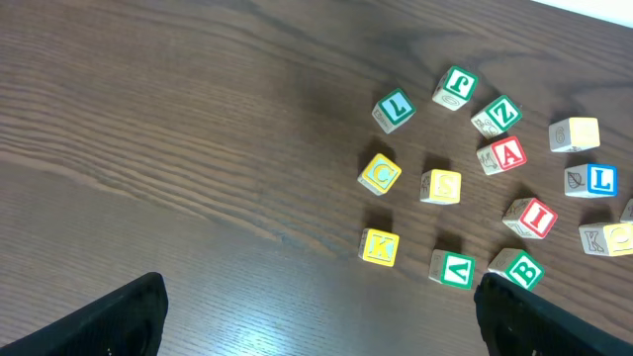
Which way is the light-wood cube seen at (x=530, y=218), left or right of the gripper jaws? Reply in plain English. To line up with the light-wood cube seen at (x=530, y=218), the gripper must shift right.
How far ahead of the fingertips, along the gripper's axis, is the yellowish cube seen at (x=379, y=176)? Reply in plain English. Moving straight along its axis, the tool tip reaches the level of the yellowish cube seen at (x=379, y=176) after 212mm.
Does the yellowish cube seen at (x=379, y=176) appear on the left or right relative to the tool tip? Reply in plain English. Relative to the gripper, the yellowish cube seen at (x=379, y=176) is on the right.
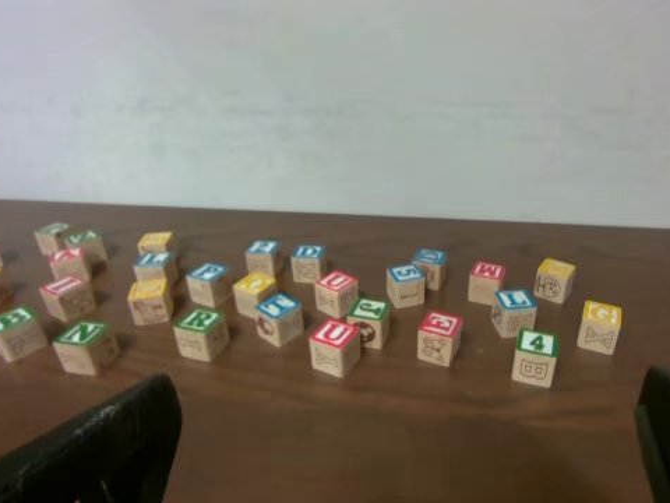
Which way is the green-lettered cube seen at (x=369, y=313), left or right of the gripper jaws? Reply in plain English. To line up with the green-lettered cube seen at (x=369, y=313), the gripper must shift left.
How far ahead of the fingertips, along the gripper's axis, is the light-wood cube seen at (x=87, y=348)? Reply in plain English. Moving straight along its axis, the tool tip reaches the level of the light-wood cube seen at (x=87, y=348) after 210mm.
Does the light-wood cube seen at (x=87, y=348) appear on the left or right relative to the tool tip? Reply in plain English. Relative to the gripper, the light-wood cube seen at (x=87, y=348) is on the left.
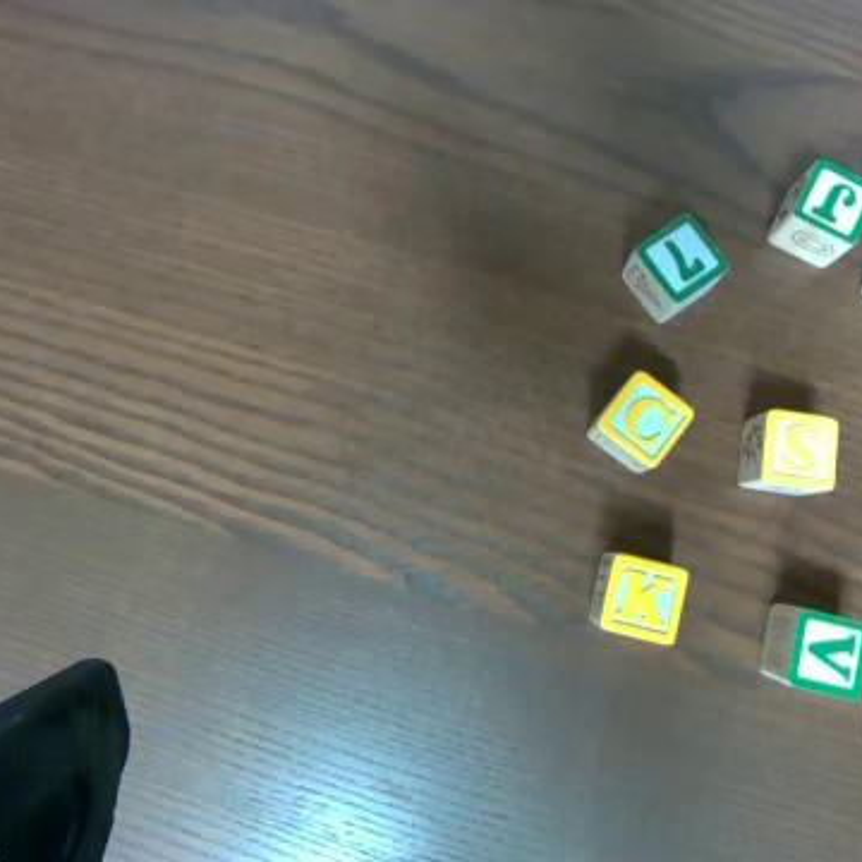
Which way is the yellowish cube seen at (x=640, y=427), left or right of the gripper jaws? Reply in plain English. To line up with the yellowish cube seen at (x=640, y=427), the gripper must shift right.
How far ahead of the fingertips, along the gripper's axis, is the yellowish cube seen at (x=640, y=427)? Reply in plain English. Moving straight along its axis, the tool tip reaches the level of the yellowish cube seen at (x=640, y=427) after 212mm.
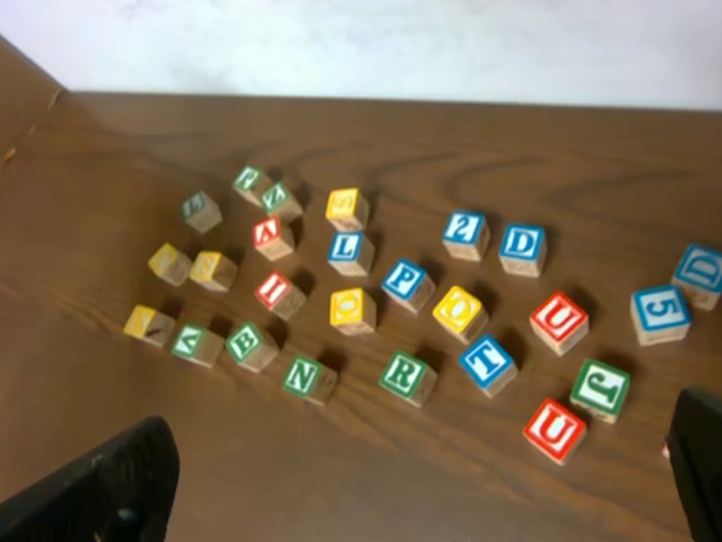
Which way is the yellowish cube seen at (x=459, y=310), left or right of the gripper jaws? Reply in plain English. To line up with the yellowish cube seen at (x=459, y=310), the gripper must shift right.
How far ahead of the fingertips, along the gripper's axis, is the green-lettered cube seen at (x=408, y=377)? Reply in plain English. Moving straight along its axis, the tool tip reaches the level of the green-lettered cube seen at (x=408, y=377) after 231mm.
